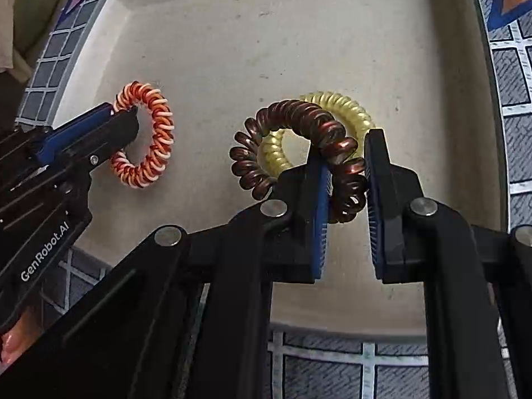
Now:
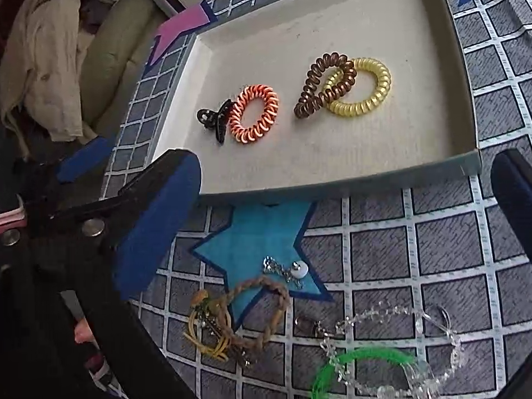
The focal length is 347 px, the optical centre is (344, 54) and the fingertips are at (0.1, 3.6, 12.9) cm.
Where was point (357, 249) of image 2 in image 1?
[291, 376]
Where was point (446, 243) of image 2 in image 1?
[414, 393]
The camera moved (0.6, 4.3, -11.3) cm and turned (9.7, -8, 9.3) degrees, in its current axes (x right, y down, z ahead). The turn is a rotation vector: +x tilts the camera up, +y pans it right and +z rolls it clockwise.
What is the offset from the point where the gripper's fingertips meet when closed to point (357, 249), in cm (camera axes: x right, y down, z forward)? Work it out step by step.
Same point in image 1: (291, 376)
Lens distortion: too large to triangulate
Estimated depth ≈ 19.4 cm
Right of the camera ≈ 0.8 cm
Down from the camera ≈ 12.3 cm
Offset = (right, down, depth) − fingertips = (0.8, 12.3, 19.4) − (0.1, 3.6, 12.9) = (0.7, 8.7, 6.5) cm
Would closing now pinch that exact spot? no
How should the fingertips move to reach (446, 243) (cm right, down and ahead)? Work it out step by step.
Same point in image 1: (414, 393)
Lens distortion: too large to triangulate
Estimated depth ≈ 17.4 cm
Right of the camera ≈ 5.9 cm
Down from the camera ≈ 11.0 cm
Offset = (right, down, depth) − fingertips = (5.9, 11.0, 17.4) − (0.1, 3.6, 12.9) = (5.8, 7.4, 4.5) cm
Would closing now pinch that exact spot? no
